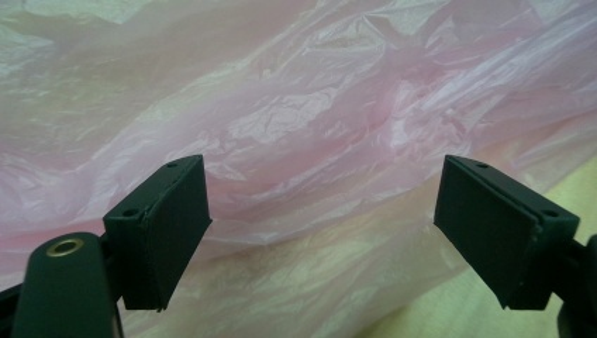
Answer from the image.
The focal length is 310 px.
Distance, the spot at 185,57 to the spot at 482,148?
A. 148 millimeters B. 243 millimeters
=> A
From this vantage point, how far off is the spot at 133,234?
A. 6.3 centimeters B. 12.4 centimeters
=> A
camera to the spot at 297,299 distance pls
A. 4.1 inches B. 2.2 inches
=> A
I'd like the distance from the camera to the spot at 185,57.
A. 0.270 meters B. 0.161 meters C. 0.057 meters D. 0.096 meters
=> B
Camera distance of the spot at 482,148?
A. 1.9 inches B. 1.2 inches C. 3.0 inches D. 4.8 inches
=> D
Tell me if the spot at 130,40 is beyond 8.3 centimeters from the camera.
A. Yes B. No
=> A
